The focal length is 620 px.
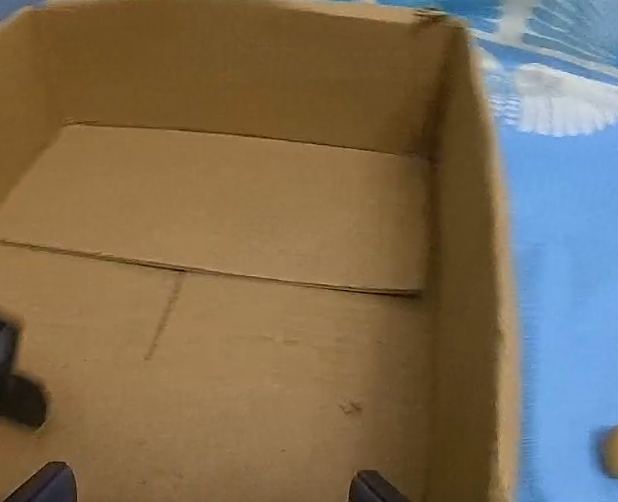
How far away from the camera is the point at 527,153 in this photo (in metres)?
0.469

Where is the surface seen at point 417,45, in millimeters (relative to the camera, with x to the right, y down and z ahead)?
(66, -122, 353)

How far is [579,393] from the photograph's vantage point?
1.012ft

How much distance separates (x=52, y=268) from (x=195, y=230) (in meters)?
0.085

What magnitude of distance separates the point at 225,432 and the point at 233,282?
0.092 metres

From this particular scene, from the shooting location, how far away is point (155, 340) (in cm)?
29.9

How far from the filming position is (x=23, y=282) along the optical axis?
32.3cm

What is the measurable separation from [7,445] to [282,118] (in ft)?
0.869

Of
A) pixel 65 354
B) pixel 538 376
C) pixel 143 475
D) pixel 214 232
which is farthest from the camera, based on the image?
pixel 214 232

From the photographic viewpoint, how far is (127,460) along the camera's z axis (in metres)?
0.249

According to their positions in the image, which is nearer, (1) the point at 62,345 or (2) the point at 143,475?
(2) the point at 143,475

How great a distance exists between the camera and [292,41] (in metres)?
0.371

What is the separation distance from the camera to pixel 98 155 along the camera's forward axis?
1.334 feet

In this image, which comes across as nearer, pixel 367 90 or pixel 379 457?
pixel 379 457

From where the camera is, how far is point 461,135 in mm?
306

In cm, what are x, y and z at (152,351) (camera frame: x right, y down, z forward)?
(-7.6, 4.9, 29.3)

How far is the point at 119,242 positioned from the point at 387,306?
0.511 ft

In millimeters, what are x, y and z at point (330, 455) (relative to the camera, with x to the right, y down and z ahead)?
(10, 86, 255)

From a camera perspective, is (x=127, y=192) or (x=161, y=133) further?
(x=161, y=133)

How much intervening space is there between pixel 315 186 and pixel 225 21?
11.9 centimetres

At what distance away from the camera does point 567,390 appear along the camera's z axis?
31.0 centimetres

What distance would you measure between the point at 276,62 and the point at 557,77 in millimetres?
310

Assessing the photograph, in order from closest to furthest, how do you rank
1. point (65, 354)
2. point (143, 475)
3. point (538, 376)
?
point (143, 475) < point (65, 354) < point (538, 376)
